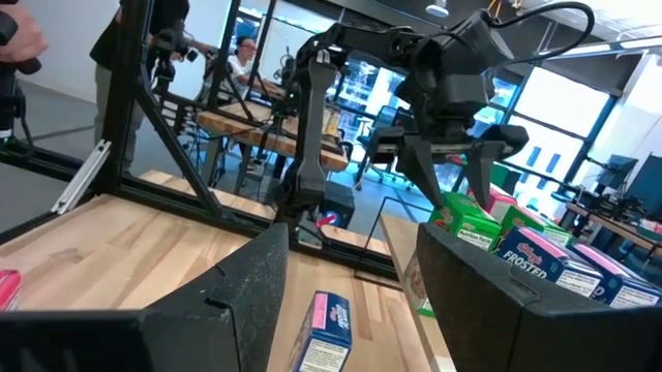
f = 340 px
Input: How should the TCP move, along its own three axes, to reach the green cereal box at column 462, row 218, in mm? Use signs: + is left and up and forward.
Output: (-121, -94, 202)
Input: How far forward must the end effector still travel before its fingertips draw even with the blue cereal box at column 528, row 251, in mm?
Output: 177
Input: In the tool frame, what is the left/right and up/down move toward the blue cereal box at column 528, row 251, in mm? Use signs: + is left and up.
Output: (-178, -117)
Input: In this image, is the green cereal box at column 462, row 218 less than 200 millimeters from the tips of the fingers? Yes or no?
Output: No.
